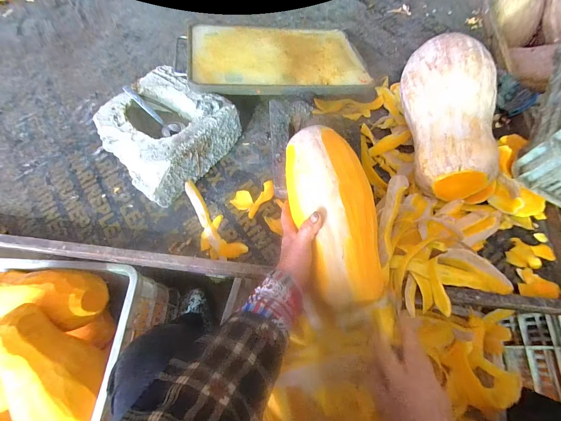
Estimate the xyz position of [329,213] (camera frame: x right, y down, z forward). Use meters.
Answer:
(0.073, 0.004, 0.398)

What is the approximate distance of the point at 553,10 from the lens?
827 millimetres

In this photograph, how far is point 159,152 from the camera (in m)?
0.526

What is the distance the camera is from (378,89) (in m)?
0.713

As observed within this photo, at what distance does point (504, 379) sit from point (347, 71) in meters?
0.717

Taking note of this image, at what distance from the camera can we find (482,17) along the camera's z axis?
840mm

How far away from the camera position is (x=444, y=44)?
0.529 meters

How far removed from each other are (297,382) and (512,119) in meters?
0.782

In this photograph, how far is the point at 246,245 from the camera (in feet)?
1.770

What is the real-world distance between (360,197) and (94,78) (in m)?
0.884

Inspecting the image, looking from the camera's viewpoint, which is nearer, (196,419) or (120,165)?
(196,419)

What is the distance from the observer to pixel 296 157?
0.443m

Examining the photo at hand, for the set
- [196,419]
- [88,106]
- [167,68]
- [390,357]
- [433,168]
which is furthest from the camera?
[88,106]

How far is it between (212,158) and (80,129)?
1.373 ft

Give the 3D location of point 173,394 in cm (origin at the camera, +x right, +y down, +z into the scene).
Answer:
(-10.6, 18.2, 26.5)

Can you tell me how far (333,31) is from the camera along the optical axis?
82.6cm

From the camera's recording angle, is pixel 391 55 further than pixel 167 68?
Yes

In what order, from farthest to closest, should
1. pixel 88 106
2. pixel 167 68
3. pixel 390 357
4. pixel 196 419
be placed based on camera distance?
pixel 88 106 > pixel 167 68 > pixel 390 357 > pixel 196 419

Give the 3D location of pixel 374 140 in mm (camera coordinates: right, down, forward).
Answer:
(223, -165, 632)

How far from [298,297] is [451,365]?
12.84 inches

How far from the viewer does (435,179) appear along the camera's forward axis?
19.23 inches

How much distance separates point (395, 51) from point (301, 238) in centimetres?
73.5

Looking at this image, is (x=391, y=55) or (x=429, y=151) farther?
(x=391, y=55)
